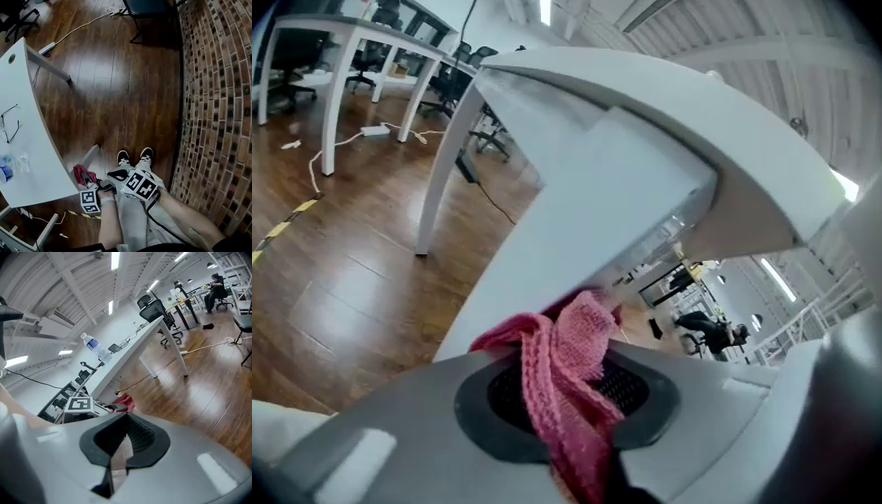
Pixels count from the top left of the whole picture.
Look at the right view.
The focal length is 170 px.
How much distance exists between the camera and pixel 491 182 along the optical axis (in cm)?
137.1

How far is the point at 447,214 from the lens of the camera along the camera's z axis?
82.9cm

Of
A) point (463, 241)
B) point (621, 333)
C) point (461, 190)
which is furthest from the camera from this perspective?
point (621, 333)

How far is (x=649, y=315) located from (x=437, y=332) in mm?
2226

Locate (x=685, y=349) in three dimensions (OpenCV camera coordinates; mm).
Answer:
(2052, 1667, 2299)

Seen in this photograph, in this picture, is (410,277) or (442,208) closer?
(410,277)

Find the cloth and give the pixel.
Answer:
(561, 365)

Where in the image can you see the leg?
[569,222]

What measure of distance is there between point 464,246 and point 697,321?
142.25 inches

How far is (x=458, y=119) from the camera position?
30.7 cm

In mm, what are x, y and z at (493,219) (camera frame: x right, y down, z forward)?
(-513, -230, 1094)

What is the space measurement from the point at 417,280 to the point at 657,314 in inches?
106.06

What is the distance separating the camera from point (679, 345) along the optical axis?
2.161 m

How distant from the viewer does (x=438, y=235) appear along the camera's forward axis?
0.717m

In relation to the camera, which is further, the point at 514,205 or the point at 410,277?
the point at 514,205

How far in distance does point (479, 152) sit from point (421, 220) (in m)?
1.608

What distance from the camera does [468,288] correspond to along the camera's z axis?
68.3cm

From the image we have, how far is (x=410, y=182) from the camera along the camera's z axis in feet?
2.453

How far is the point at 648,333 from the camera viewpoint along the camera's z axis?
166.3cm
